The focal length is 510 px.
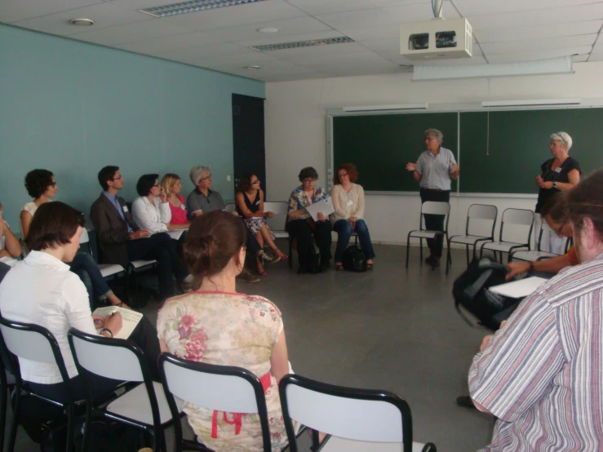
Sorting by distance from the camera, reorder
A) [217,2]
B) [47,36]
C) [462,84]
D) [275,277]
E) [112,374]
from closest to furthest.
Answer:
[112,374]
[217,2]
[47,36]
[275,277]
[462,84]

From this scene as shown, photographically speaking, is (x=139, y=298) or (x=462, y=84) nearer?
(x=139, y=298)

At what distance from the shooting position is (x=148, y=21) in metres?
4.38

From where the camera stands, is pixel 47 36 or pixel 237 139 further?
pixel 237 139

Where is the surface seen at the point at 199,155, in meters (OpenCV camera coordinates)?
(-1.39, -0.96, 6.95)

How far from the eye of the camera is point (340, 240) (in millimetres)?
6328

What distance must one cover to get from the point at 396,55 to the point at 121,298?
415 centimetres

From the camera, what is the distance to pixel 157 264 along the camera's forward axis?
5156 mm

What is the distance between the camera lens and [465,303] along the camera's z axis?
220cm

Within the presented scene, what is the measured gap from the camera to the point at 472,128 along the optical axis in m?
7.21

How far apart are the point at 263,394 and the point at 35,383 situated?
49.2 inches

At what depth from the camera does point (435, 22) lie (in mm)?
3918

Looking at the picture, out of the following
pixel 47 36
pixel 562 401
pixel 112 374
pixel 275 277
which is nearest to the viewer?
pixel 562 401

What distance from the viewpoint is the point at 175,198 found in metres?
5.81

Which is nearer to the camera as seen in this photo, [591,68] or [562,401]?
[562,401]

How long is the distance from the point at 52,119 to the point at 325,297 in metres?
3.13

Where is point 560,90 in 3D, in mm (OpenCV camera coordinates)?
(3458, -1810, 6820)

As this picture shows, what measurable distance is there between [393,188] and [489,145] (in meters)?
1.49

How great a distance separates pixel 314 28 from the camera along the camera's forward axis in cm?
473

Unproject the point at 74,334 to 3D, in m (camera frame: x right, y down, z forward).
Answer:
(-0.84, 0.40, 1.89)

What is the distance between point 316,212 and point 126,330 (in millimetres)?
4053

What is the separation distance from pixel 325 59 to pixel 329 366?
4251 millimetres

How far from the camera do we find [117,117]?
5586 mm
